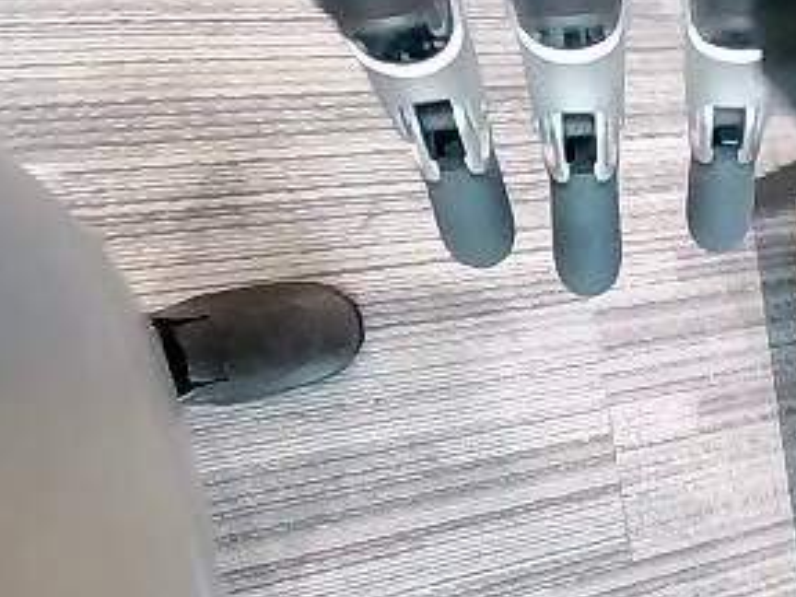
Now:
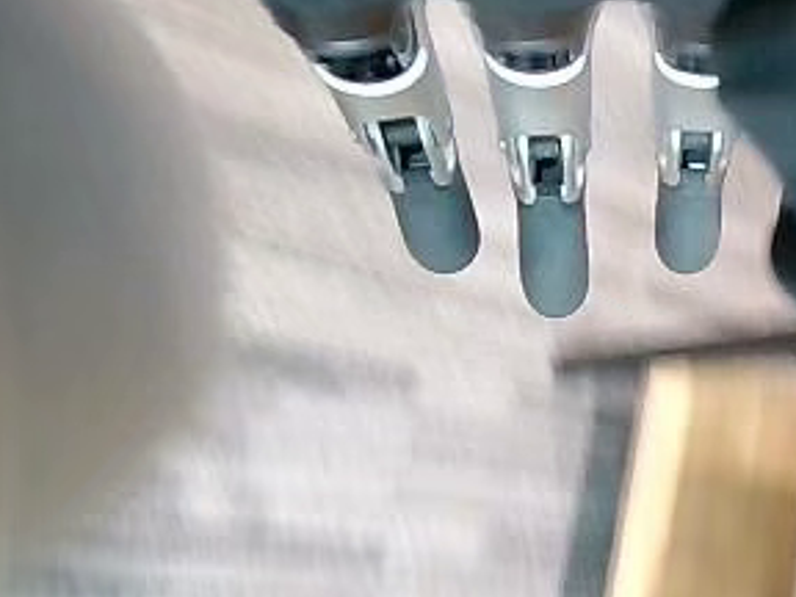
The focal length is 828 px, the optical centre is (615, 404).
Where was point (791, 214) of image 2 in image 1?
on the gripper
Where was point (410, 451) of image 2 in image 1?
[606, 345]
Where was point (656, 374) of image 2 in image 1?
out of view
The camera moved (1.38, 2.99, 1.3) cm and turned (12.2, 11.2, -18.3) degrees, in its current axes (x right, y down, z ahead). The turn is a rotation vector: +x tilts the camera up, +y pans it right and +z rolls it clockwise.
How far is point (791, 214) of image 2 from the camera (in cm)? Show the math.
In image 1: it moves with the camera, so can't triangulate
Depth ≈ 6.4 cm
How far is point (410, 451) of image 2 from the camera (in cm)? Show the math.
In image 1: (606, 345)
Lens distortion: small
With the camera's turn undone = (606, 345) rotated by (-12.2, -11.2, 18.3) degrees = (434, 494)
Shift in y = 494 − 451 = 43 px
Pixels from centre = 494 − 404 = 90 px
Depth = (focal length × move down − pixels from centre × move ahead) / shift = (828 × 2.99 − 90 × 1.3) / 43 = (2475.72 − 117) / 43 = 2358.72 / 43 = 54.9 cm
